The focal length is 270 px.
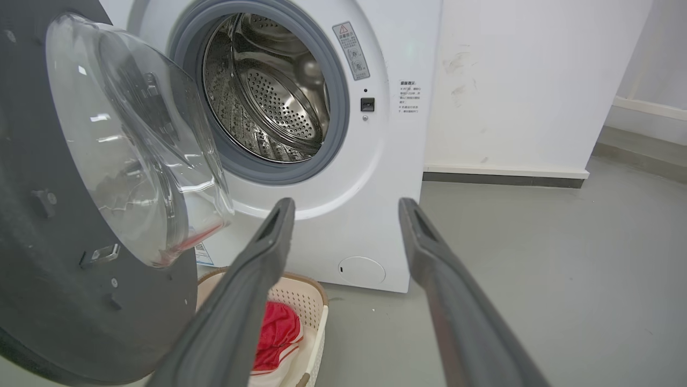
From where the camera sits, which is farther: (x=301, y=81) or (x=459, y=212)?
(x=459, y=212)

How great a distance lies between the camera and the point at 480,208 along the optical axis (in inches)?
37.96

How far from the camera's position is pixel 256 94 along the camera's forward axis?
0.87 m

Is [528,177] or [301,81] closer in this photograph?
[301,81]

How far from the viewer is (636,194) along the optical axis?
0.94 meters

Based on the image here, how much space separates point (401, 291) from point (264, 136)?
616 millimetres

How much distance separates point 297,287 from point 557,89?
1.02 meters

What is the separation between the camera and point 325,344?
1.964 ft

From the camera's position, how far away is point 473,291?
0.07 m

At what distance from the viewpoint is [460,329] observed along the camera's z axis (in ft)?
0.20

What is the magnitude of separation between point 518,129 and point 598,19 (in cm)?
37.2

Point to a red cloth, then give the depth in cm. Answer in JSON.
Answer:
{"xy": [273, 331], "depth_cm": 55.1}

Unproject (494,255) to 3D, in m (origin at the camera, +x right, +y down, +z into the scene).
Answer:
(0.456, 0.191, 0.779)

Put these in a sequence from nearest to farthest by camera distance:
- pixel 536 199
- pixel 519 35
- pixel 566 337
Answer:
pixel 566 337, pixel 519 35, pixel 536 199

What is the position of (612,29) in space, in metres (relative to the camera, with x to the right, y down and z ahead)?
(0.814, -0.479, 0.740)

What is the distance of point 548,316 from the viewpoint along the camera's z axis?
2.002 ft

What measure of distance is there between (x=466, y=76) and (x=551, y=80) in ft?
0.88

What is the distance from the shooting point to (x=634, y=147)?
3.722 feet
